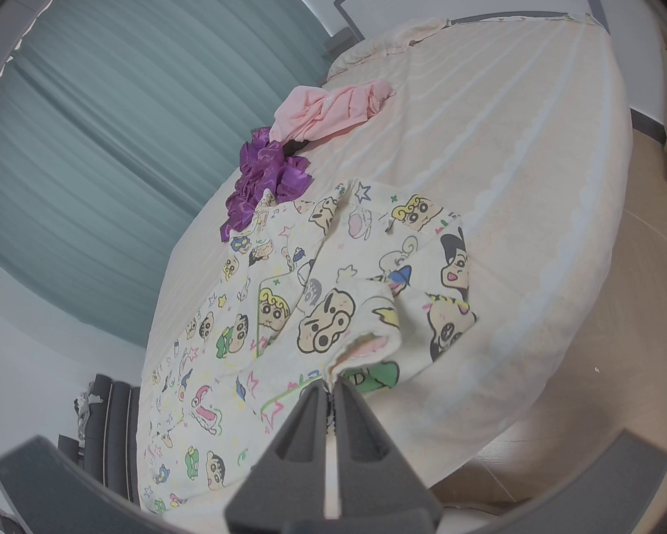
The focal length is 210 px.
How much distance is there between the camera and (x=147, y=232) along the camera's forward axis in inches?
49.94

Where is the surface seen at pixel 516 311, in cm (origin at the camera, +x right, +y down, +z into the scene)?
(11.9, 2.8, 10.9)

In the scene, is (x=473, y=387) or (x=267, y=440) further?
(x=267, y=440)

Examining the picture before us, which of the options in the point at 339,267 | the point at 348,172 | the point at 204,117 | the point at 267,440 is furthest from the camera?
the point at 204,117

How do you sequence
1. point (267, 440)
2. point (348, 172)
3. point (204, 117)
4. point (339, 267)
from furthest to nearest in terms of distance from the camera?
point (204, 117) → point (348, 172) → point (339, 267) → point (267, 440)

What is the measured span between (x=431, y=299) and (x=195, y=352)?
0.373 metres

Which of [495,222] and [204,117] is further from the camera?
[204,117]

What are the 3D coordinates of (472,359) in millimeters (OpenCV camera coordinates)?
(88, 57, 111)

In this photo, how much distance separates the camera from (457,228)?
0.476 ft

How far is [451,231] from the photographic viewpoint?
14.4cm

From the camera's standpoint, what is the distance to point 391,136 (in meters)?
0.294

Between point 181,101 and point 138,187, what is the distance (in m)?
0.668

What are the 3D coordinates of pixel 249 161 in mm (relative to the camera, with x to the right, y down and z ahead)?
(-217, -275, 491)

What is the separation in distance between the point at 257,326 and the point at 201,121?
159.9 centimetres

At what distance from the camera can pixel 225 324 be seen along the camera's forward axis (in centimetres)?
29.5

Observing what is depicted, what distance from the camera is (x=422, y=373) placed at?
0.391 ft

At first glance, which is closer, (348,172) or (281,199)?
(348,172)

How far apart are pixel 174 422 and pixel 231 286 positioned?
10.32 inches

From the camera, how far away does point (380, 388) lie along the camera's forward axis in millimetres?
122

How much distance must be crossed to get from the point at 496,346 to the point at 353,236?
6.64 inches

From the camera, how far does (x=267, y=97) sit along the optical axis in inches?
48.46

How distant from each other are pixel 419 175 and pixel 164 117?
1.668 m

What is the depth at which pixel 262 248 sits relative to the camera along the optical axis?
33.2cm
